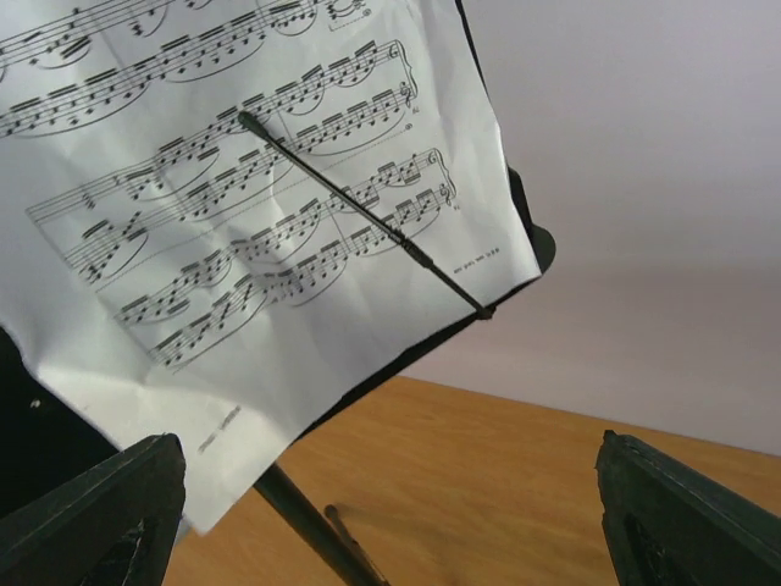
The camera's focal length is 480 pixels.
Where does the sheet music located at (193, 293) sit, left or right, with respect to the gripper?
To bring the tool in line with the sheet music located at (193, 293), nudge it left.
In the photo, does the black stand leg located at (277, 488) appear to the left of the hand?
Yes.
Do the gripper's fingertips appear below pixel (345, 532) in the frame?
No.
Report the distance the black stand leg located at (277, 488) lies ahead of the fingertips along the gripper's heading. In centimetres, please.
Only counting the approach direction, the black stand leg located at (277, 488) is forward of the fingertip plane by 13.8 centimetres.
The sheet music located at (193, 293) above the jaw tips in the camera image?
Yes.
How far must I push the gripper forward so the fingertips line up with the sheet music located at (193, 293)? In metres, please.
To be level with the sheet music located at (193, 293), the gripper must still advance 0.083 metres.
